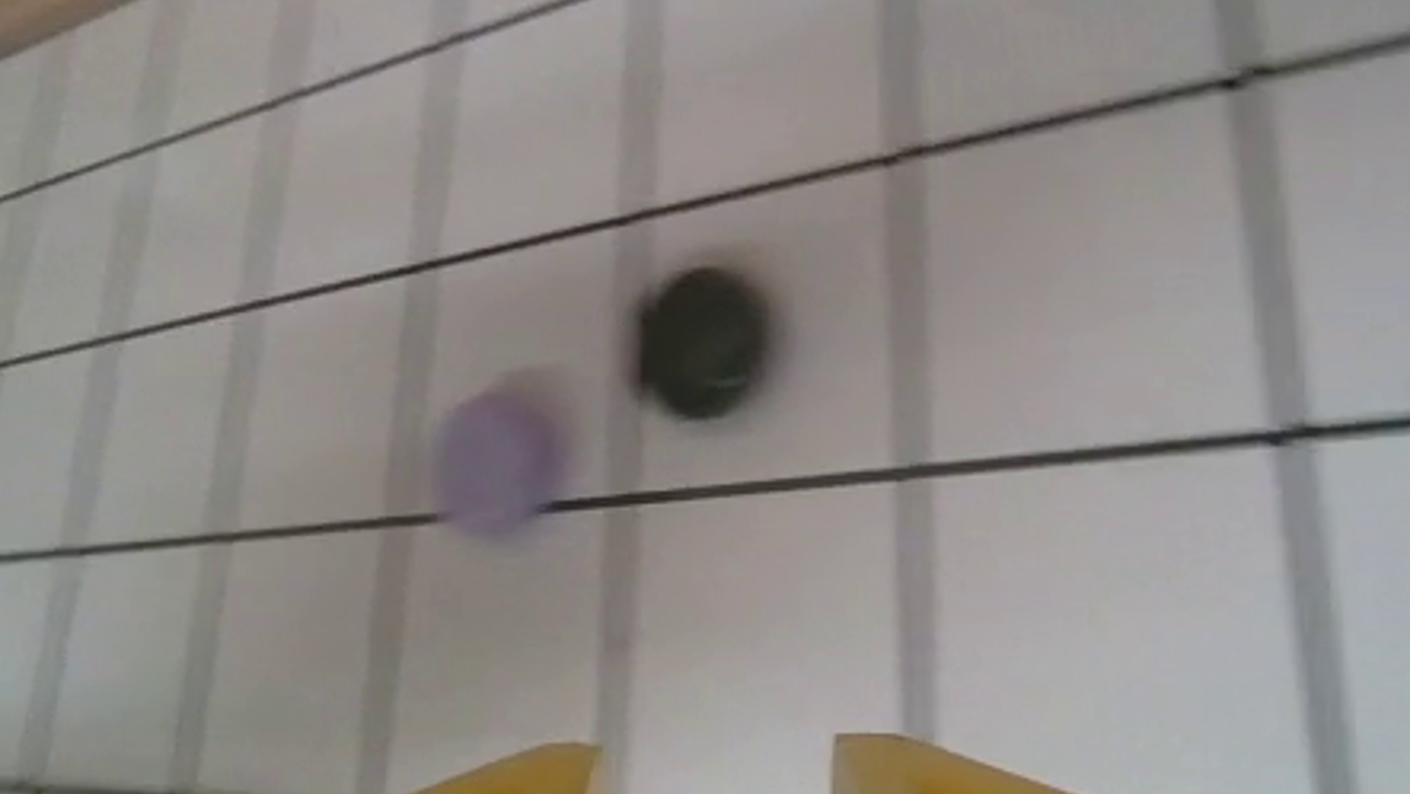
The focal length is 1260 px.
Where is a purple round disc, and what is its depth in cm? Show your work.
Pixel: (496, 444)
Edges: (500, 390), (500, 534)
Size in pixels = 534 − 390 = 144 px
Physical size ≈ 4.9 cm
Distance from the camera = focal length × physical size / size in pixels = 1260 × 4.9 / 144 = 42.9 cm
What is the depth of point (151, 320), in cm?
57.9
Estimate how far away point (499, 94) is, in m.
0.498
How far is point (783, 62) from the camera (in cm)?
42.7
